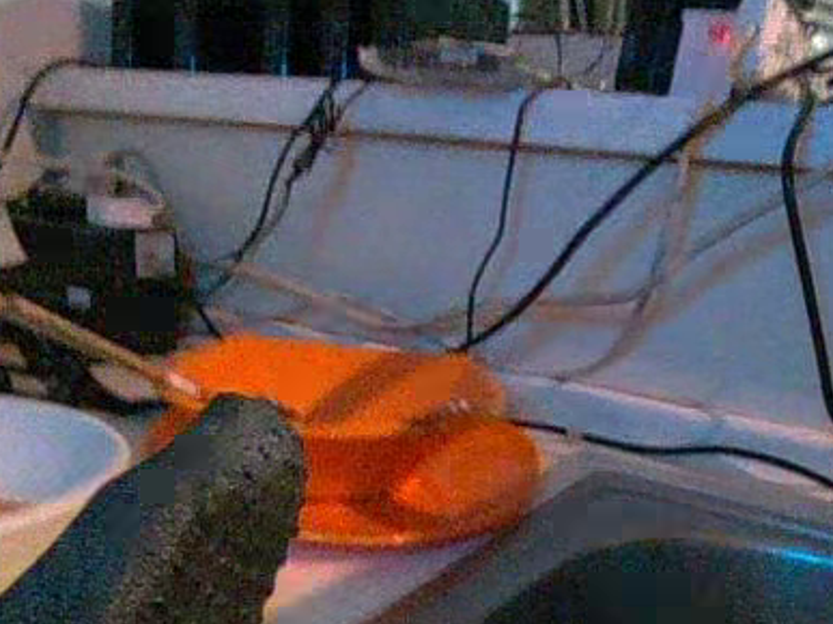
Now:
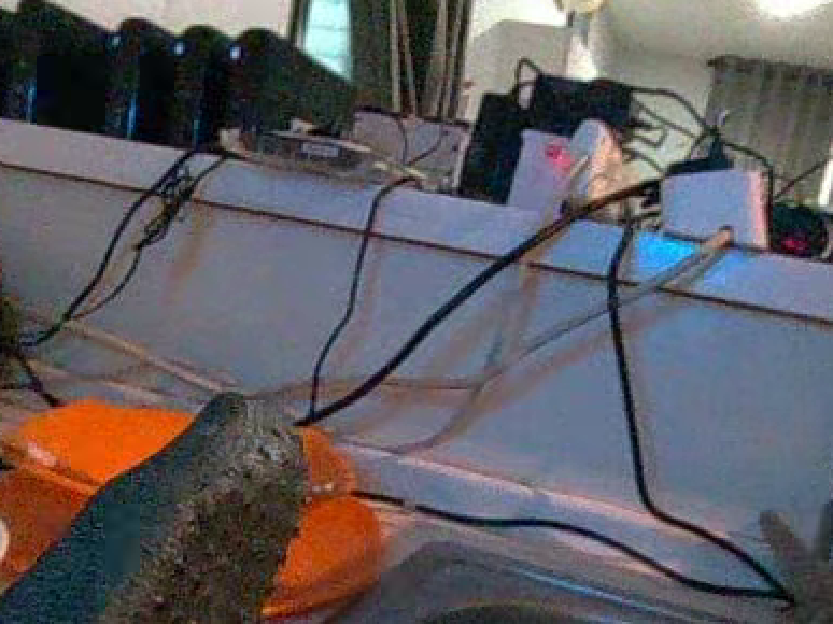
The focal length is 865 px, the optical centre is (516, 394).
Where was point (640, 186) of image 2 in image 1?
[821, 56]
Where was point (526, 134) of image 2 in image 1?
[686, 15]
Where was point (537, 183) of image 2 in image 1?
[699, 69]
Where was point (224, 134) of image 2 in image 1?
[363, 54]
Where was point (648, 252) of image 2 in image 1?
[830, 130]
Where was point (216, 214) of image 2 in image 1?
[365, 143]
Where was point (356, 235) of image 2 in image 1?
[503, 149]
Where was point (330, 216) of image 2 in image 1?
[475, 131]
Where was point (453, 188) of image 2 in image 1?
[608, 88]
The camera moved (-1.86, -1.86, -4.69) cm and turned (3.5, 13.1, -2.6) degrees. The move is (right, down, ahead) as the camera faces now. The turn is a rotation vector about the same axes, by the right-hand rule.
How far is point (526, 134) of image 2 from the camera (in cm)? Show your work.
Same point in image 1: (686, 15)
Lens distortion: small
With the camera's turn undone = (686, 15) rotated by (-3.5, -13.1, 2.6) degrees = (499, 87)
Shift in y = 87 - 134 = -47 px
Pixels from centre = 87 - 394 = -307 px
Depth = (focal length * move down - pixels from centre * move ahead) / shift = (865 * (-1.86) - (-307) * (-4.69)) / (-47) = (-1608.9 - 1439.83) / (-47) = -3048.73 / (-47) = 64.9 cm
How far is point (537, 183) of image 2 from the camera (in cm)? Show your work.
Same point in image 1: (699, 69)
Lens distortion: small
With the camera's turn undone = (699, 69) rotated by (-3.5, -13.1, 2.6) degrees = (510, 139)
Shift in y = 139 - 183 = -44 px
Pixels from centre = 139 - 394 = -255 px
Depth = (focal length * move down - pixels from centre * move ahead) / shift = (865 * (-1.86) - (-255) * (-4.69)) / (-44) = (-1608.9 - 1195.95) / (-44) = -2804.85 / (-44) = 63.7 cm
